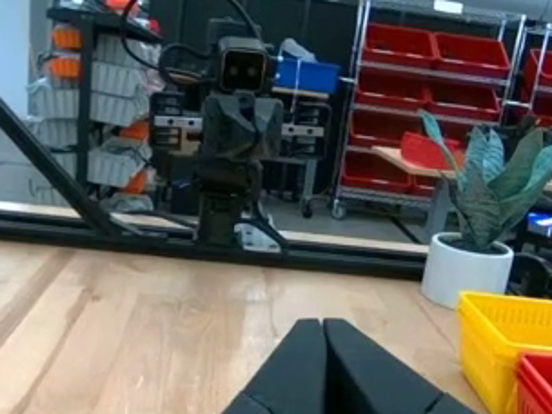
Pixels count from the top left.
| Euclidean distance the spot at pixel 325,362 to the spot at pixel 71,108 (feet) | 8.9 |
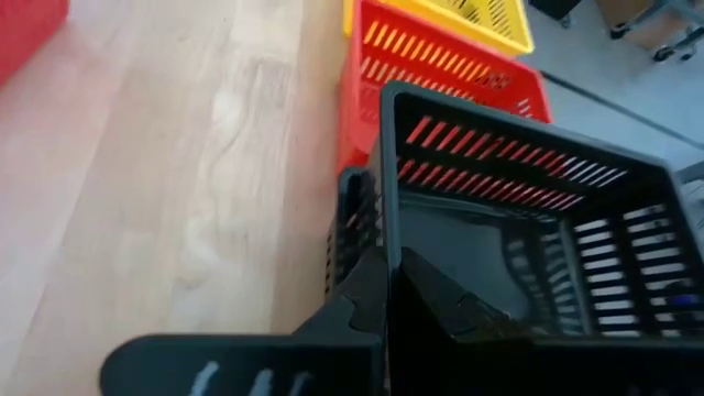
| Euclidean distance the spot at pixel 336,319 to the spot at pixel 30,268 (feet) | 0.5 |
